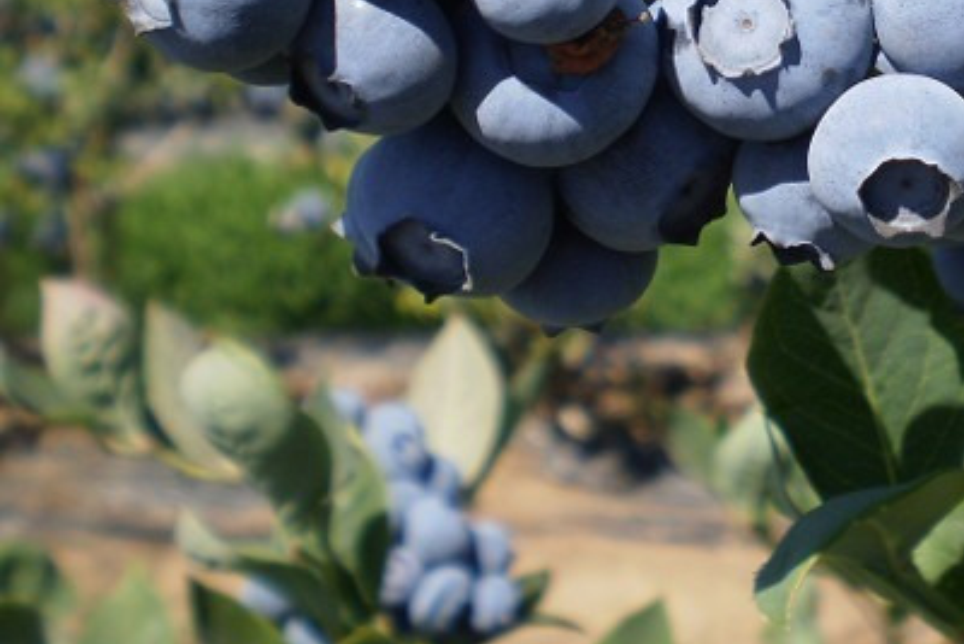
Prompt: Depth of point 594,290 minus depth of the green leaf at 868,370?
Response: Something like -47 mm.

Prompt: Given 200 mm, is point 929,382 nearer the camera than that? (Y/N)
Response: N

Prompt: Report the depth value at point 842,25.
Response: Looks like 172 mm.

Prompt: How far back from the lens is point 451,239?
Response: I'd estimate 177 mm.

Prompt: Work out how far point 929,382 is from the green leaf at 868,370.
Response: About 6 mm, straight-line.

